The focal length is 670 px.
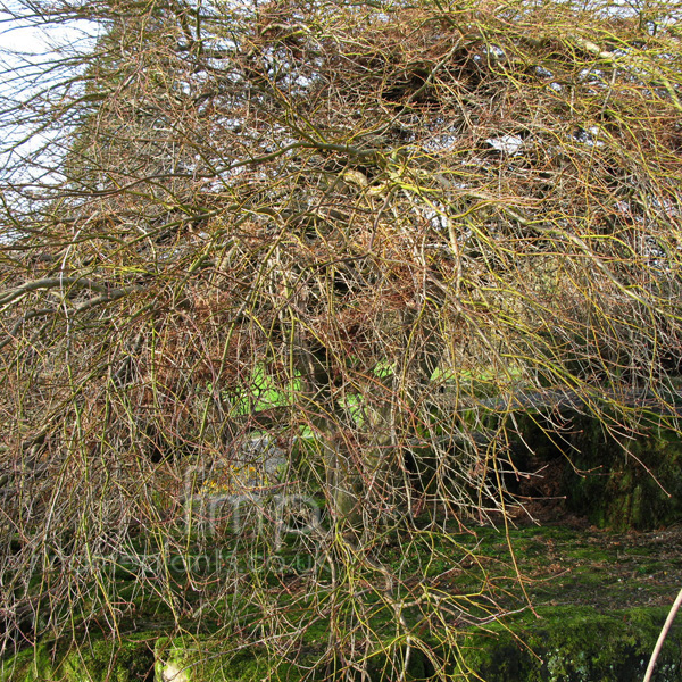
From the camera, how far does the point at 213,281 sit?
3.53 metres

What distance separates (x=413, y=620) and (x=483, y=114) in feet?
12.0

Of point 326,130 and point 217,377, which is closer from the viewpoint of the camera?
point 217,377

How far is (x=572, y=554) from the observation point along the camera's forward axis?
6164mm

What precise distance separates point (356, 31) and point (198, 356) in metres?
3.23

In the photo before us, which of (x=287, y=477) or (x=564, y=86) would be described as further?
(x=564, y=86)

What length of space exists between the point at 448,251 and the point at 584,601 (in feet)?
9.25

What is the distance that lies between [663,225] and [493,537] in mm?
3572

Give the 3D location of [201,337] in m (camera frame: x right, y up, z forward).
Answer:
(-0.63, 0.02, 3.02)

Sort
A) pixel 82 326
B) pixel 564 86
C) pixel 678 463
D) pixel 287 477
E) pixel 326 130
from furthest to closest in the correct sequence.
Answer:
pixel 678 463 > pixel 564 86 > pixel 326 130 > pixel 82 326 > pixel 287 477

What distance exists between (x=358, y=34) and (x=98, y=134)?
2.22 metres

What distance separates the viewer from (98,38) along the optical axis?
17.6 feet

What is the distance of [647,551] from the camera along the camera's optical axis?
6215 mm

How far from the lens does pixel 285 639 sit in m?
3.84

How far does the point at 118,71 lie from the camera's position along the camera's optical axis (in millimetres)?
5031

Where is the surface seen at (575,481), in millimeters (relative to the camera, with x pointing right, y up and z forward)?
(2703, -1617, 7703)

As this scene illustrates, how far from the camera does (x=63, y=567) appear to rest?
323 centimetres

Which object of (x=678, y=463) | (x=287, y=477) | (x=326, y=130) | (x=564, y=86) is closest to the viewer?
(x=287, y=477)

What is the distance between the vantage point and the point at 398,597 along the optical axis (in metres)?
3.16

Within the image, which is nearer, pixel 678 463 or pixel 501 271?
pixel 501 271

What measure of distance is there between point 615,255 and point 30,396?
3.70 meters

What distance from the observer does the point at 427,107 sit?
5746 millimetres

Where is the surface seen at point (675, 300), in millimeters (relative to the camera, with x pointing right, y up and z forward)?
(2377, 287, 4750)
